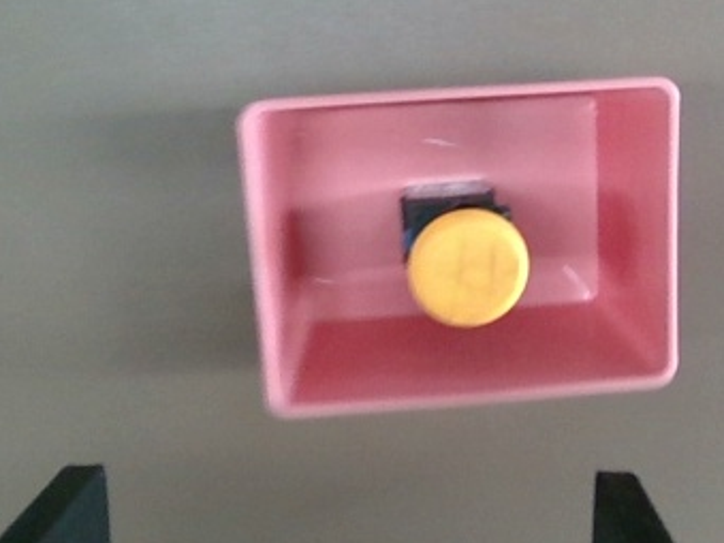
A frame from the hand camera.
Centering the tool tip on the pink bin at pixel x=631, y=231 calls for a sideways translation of 10 centimetres to the right.
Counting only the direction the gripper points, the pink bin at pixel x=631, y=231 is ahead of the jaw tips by 15 centimetres.
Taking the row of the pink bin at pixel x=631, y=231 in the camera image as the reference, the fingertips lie below it.
